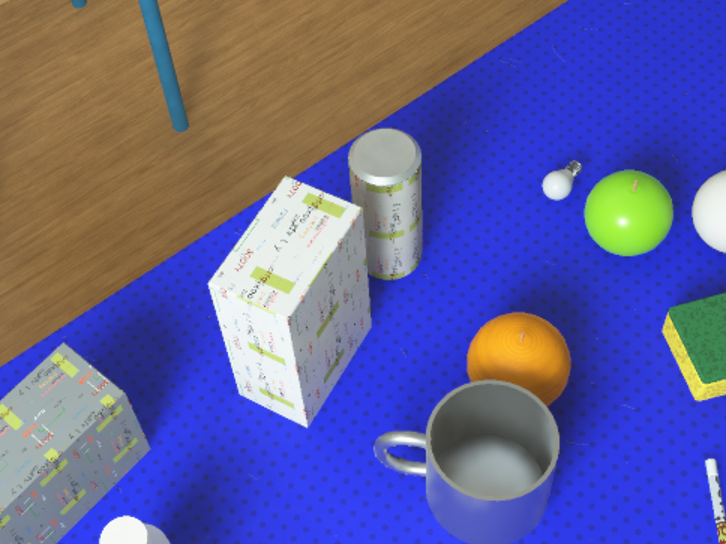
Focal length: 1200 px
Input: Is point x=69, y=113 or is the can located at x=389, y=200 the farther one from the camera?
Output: Point x=69, y=113.
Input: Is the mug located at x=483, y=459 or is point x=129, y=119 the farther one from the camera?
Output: Point x=129, y=119.
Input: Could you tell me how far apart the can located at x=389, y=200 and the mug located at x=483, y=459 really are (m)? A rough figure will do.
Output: 0.20 metres.
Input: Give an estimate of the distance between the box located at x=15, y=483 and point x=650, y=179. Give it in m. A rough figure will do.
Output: 0.52 metres.
